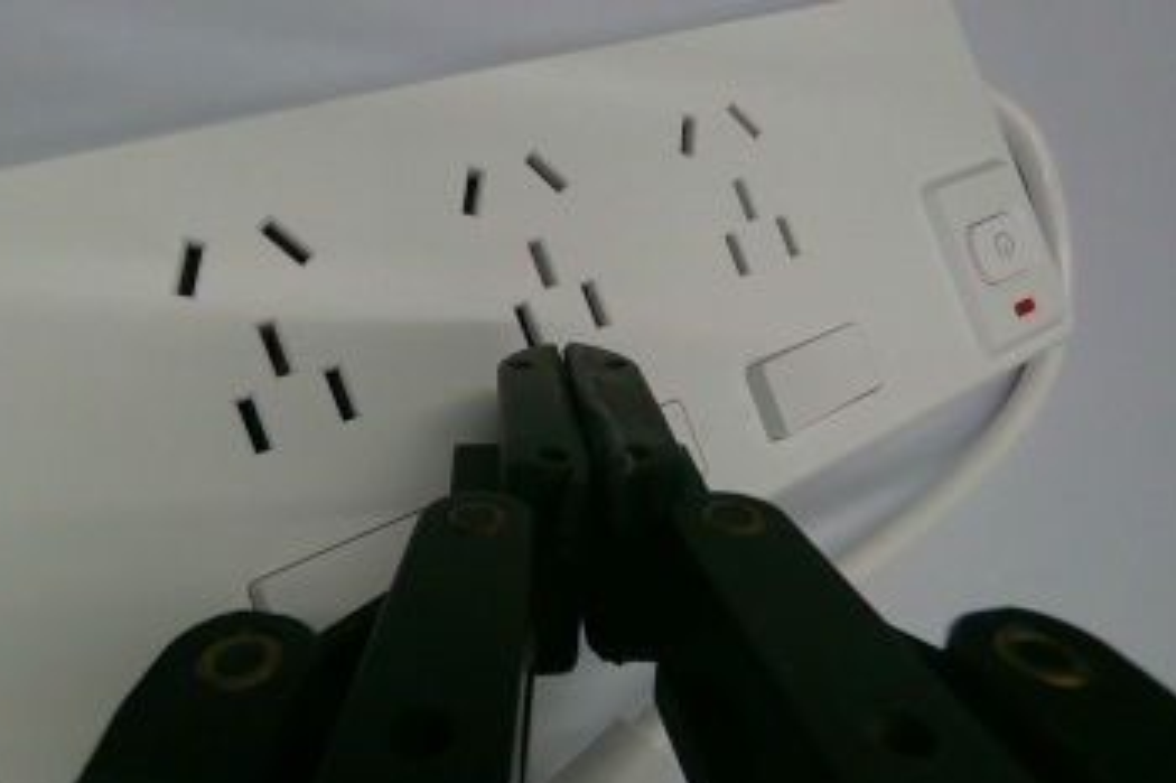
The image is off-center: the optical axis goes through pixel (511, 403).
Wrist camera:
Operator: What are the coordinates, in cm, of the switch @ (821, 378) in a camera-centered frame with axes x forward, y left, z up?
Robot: 13.3, -5.6, 0.5
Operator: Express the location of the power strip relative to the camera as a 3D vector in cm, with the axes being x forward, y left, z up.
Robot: 9.8, 4.6, 0.9
